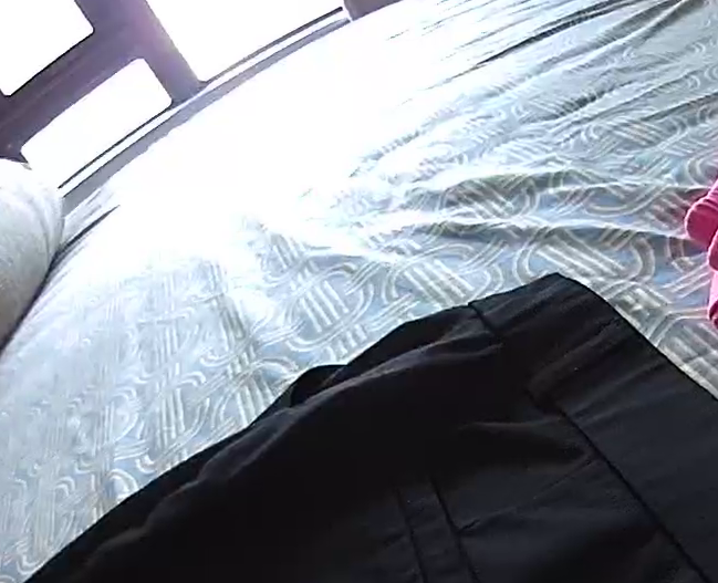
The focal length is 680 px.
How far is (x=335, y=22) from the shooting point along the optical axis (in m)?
2.358

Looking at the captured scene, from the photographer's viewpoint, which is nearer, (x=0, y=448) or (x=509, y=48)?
(x=0, y=448)

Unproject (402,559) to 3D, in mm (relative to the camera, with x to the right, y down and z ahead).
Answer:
(15, 96, 232)

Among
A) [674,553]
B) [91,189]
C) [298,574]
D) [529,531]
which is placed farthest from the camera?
[91,189]

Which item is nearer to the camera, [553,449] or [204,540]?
[553,449]

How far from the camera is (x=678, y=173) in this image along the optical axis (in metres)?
0.382

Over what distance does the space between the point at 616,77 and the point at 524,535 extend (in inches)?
18.55

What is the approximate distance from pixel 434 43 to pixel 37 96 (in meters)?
1.856

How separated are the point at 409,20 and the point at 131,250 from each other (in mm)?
712

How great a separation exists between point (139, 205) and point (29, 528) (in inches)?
27.74

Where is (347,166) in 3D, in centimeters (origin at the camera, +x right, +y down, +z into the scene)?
(-1.2, -12.3, 65.8)

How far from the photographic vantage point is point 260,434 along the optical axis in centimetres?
29.6

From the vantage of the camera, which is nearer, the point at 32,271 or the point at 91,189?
the point at 32,271

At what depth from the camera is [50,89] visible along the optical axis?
2264mm

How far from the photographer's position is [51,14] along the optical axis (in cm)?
217.7

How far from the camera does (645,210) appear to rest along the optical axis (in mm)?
360

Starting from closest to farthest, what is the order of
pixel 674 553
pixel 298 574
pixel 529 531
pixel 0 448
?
pixel 674 553, pixel 529 531, pixel 298 574, pixel 0 448

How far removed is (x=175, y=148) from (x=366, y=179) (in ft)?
2.719

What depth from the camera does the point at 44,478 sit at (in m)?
0.494

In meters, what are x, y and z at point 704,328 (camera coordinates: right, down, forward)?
(0.147, 0.008, 0.268)

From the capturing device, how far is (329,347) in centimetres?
40.6

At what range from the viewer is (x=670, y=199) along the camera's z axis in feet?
1.161

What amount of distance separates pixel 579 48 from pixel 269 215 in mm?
360
